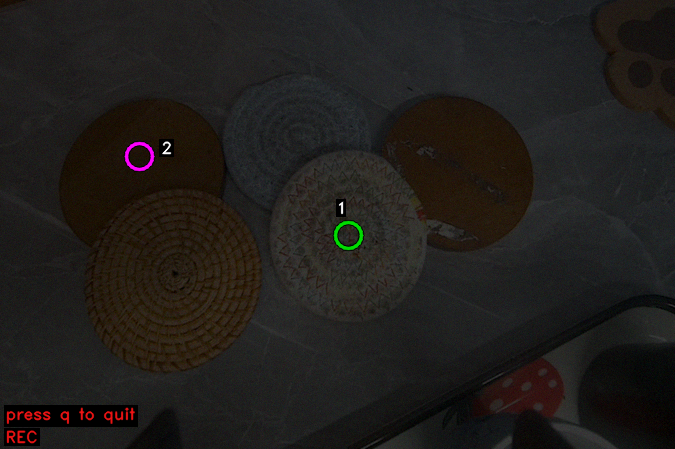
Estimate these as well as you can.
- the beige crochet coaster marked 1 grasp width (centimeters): 11
